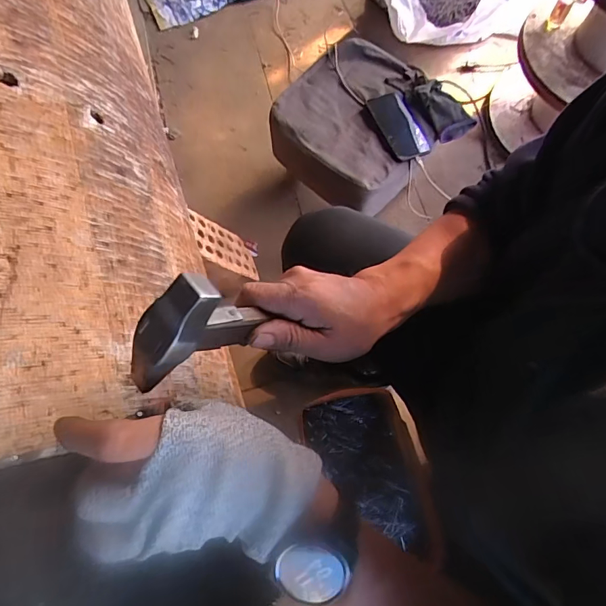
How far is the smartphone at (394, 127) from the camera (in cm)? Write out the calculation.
Edge pixels: (382, 95), (415, 158)
Real size parallel to the image plane ≈ 14.3 cm
Size in the image = √((415 − 382)² + (158 − 95)²) = 71 px
Focal length ≈ 440 px
Distance = focal length × real size / size in the image = 440 × 14.3 / 71 = 88.6 cm
